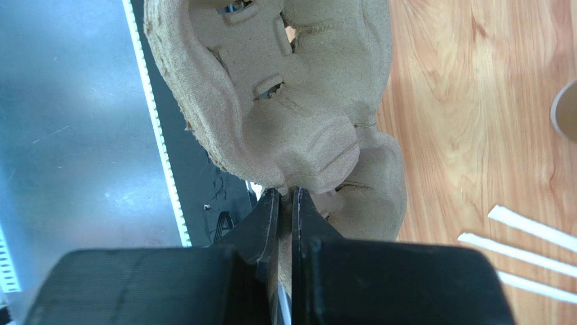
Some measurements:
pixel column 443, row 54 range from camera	0.280 meters
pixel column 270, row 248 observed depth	0.076 meters
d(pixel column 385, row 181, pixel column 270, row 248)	0.122 meters
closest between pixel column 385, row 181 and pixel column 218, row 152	pixel column 218, row 152
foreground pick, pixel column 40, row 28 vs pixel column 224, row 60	pixel column 224, row 60
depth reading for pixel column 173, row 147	0.364 meters
